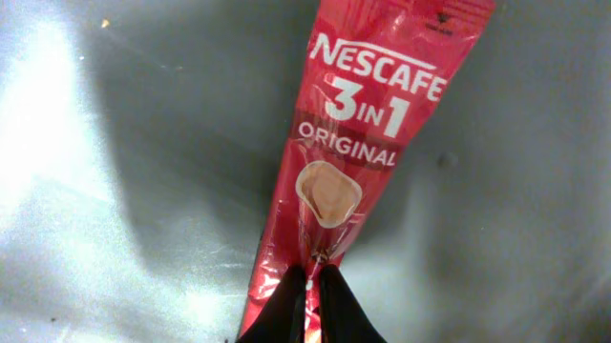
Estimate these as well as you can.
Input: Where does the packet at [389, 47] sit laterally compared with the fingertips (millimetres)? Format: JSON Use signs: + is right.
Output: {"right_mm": 19}
